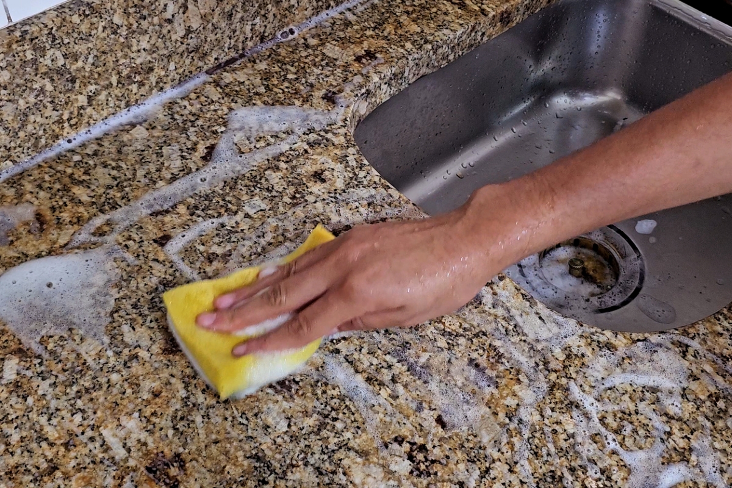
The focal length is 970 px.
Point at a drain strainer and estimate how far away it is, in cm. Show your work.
Location: (584, 272)
Edges: (511, 277), (643, 265)
Span in pixels = sqrt((643 - 511)^2 + (277 - 265)^2) = 133 px
Real span: about 11.0 cm
Distance from the camera = focal length * real span / span in pixels = 970 * 11.0 / 133 = 80.2 cm
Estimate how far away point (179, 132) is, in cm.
68.0
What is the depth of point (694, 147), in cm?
57.5
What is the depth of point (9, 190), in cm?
63.4
